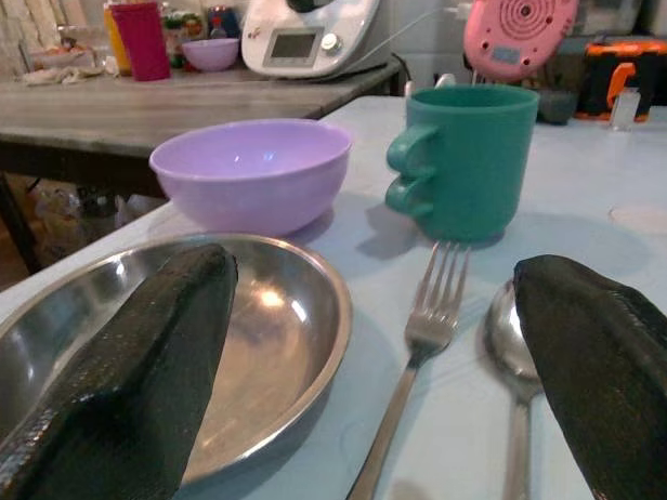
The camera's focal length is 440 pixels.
Input: Determine the distance from the surface at (600, 56) to the surface at (491, 69).
Output: 125 millimeters
Input: Find the distance between the surface at (12, 407) and the surface at (429, 153).
Output: 230 millimeters
Input: Camera-wise, the surface at (491, 69) or the surface at (12, 407), which is closer?
Output: the surface at (12, 407)
Input: Check: the surface at (600, 56) nearer than 900 millimeters to camera? Return a boolean.
Output: true
Input: I'd like the distance from the camera to the surface at (575, 315).
Output: 77 millimeters
Input: Is the surface at (429, 153) or is the surface at (389, 382) the farther one from the camera?
Output: the surface at (429, 153)
Input: Depth to the surface at (107, 291), please.
Output: 230 millimeters
